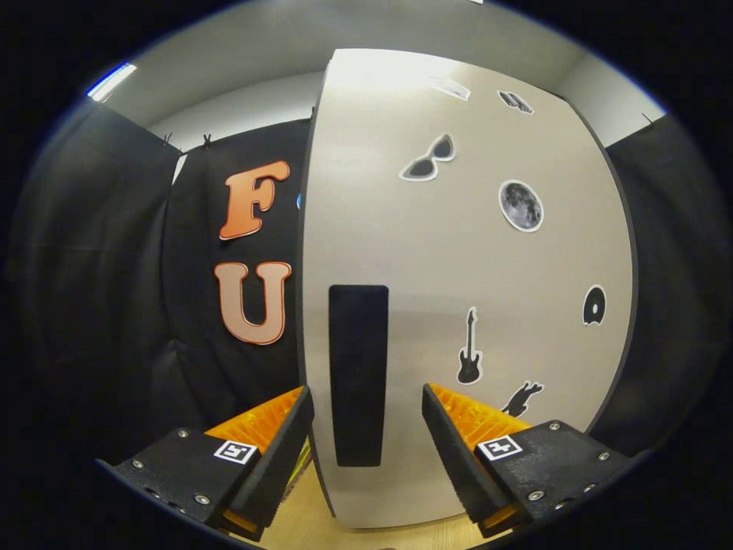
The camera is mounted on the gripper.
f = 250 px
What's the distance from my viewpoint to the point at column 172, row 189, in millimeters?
Around 815 millimeters.

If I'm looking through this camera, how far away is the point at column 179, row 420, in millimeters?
Looks like 595 millimeters.

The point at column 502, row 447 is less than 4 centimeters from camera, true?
no

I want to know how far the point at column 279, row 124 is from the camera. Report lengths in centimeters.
Approximately 84.6 centimeters.

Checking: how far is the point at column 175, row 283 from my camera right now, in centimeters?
Roughly 75.0 centimeters.

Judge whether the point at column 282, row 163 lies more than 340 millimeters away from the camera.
yes

